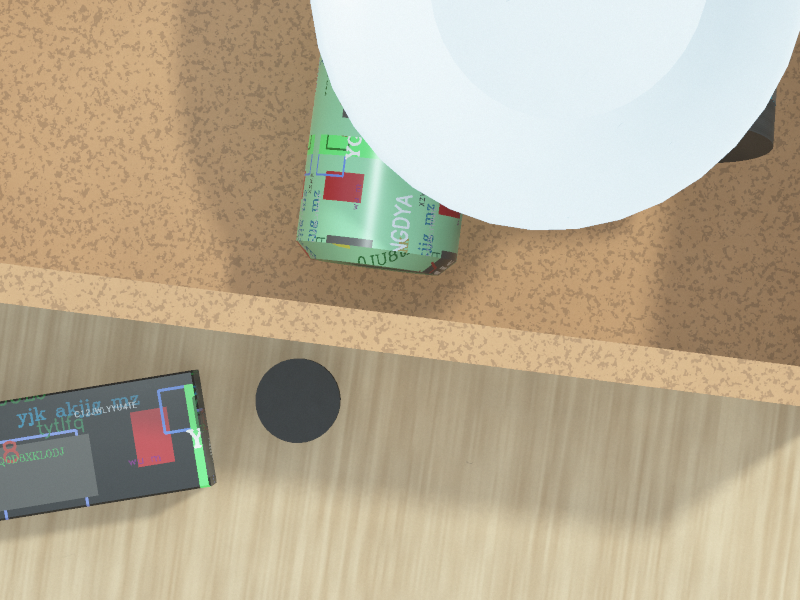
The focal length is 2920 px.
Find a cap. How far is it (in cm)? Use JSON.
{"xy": [297, 400], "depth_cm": 112.1}
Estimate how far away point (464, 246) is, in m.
1.14
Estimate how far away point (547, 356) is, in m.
1.02
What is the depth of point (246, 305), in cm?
102.1
